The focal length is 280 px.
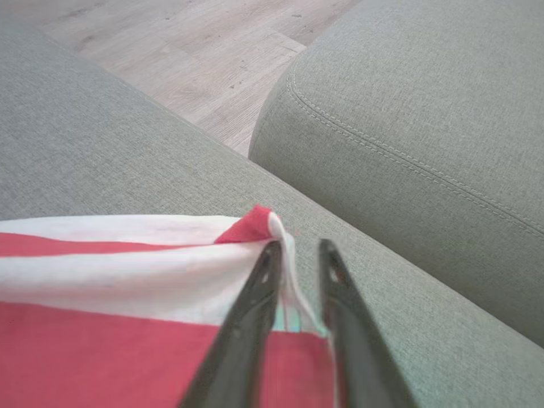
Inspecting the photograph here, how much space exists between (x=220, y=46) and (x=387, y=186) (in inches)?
33.22

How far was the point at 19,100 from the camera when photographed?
21.2cm

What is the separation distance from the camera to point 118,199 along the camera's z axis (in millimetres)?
168

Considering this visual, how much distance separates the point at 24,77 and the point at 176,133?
13.0 centimetres

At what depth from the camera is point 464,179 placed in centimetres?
24.5

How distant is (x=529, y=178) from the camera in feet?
0.768

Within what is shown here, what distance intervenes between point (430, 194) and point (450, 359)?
0.536 ft

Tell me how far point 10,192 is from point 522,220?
1.232 feet

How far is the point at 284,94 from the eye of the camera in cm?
31.2

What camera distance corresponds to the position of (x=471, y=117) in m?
0.261

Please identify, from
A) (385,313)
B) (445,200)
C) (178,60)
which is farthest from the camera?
(178,60)

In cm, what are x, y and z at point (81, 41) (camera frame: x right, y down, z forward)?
(-56.1, -48.0, 89.0)

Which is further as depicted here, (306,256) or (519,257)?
(519,257)

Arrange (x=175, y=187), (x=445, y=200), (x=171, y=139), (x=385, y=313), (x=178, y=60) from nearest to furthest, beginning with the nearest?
(x=385, y=313), (x=175, y=187), (x=171, y=139), (x=445, y=200), (x=178, y=60)

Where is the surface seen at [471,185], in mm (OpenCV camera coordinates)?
(183, -18, 243)

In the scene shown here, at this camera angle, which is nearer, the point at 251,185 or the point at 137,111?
the point at 251,185

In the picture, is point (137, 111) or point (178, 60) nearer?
point (137, 111)

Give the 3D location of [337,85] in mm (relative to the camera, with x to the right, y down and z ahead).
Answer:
(67, -121, 291)

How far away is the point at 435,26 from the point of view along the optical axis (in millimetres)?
339

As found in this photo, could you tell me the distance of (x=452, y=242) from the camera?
258 millimetres

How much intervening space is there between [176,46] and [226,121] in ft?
1.154

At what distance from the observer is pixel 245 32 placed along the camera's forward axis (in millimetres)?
970

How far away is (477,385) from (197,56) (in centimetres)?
97.7
